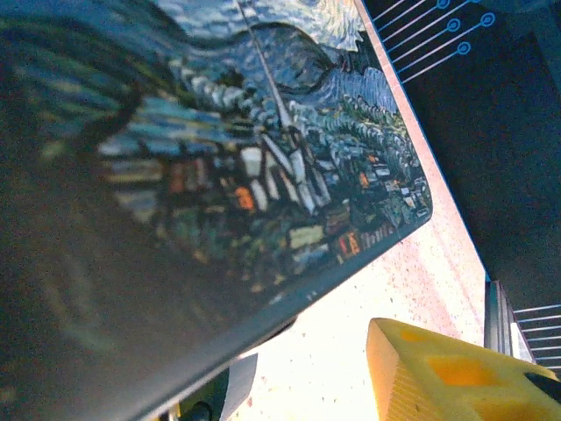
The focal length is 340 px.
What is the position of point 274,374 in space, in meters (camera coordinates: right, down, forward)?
(-0.002, 0.064, 0.132)

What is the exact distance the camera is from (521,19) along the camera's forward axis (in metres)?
0.460

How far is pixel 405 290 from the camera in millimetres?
257

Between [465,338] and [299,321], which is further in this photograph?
[465,338]

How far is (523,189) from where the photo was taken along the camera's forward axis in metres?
0.515

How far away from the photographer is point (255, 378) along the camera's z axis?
0.125 m

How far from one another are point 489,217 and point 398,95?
0.848ft

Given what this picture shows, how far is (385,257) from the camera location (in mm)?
250

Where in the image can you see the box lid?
(264,132)

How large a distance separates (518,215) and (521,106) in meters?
0.165

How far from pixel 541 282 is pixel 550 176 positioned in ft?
0.566

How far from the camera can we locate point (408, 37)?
21.01 inches

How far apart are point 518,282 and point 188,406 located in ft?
2.080

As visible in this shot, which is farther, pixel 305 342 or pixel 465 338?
pixel 465 338

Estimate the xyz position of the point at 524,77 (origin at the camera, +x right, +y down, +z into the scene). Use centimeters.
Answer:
(34.4, -18.7, 47.6)

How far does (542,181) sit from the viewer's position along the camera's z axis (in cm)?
50.1

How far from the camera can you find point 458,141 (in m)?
0.542

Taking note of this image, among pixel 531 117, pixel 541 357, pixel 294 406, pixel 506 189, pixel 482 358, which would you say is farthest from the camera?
pixel 541 357
